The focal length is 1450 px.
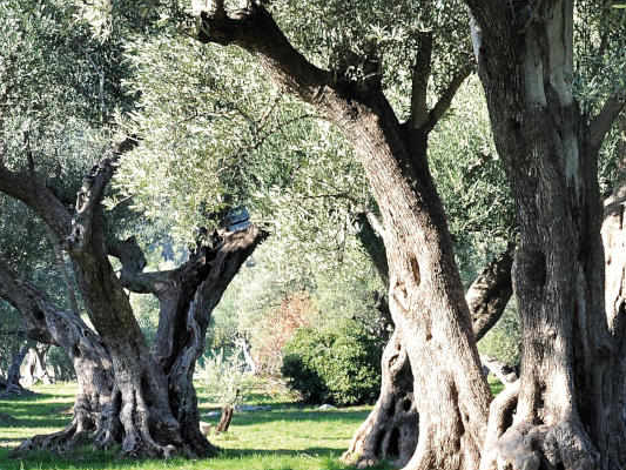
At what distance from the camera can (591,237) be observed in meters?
15.2

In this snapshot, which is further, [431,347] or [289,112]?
[289,112]

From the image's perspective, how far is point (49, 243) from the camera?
1374 inches

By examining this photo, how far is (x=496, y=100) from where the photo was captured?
48.1 ft

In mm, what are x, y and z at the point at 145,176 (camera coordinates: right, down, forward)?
(-2440, -848, 20984)

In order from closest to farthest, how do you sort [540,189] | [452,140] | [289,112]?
[540,189], [289,112], [452,140]

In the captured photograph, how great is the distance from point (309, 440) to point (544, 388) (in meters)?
19.7

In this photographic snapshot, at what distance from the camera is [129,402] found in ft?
94.0

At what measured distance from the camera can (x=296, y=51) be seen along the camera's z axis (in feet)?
50.9

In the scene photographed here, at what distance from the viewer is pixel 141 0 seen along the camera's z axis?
16.5m

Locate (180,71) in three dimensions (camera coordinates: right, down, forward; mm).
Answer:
(-1696, -2093, 18390)

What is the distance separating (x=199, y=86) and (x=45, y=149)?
31.1ft

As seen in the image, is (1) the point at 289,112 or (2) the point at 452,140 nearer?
(1) the point at 289,112

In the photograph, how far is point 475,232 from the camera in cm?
2492

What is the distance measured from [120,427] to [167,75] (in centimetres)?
1198

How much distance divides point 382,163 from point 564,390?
3.09m

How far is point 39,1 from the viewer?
16584 millimetres

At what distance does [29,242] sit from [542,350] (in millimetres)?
22172

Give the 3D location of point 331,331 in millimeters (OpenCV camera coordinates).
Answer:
(703, 3669, 55689)

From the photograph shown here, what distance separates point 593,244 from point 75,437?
1638 centimetres

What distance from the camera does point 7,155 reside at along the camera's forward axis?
83.3 feet

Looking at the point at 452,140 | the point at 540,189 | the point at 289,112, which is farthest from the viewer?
the point at 452,140
